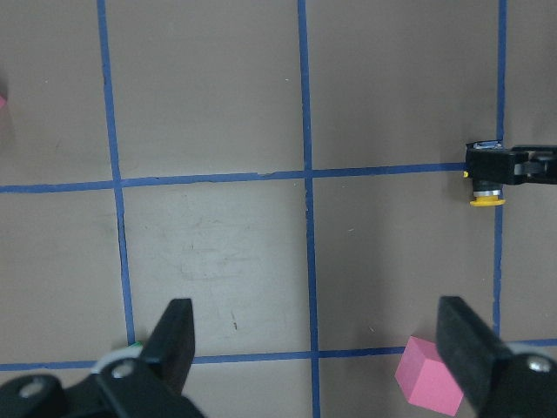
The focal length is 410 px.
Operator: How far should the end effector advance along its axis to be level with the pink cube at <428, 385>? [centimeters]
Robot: 27.5 cm
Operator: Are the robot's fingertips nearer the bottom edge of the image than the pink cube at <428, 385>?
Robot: No
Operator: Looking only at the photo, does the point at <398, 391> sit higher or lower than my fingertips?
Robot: Lower
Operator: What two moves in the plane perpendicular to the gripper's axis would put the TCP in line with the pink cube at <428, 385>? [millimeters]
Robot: Right: 148 mm, then down: 228 mm
